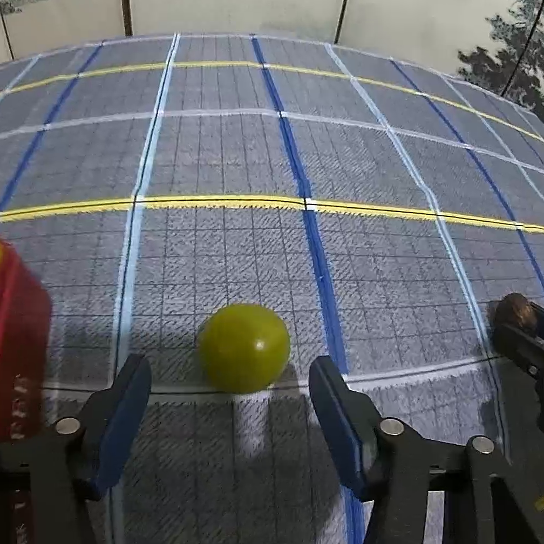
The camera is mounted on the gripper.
The span of the green round fruit @ column 243, row 343 from edge to edge is 0.035 metres.
The camera is separated from the green round fruit @ column 243, row 343 by 0.119 metres.
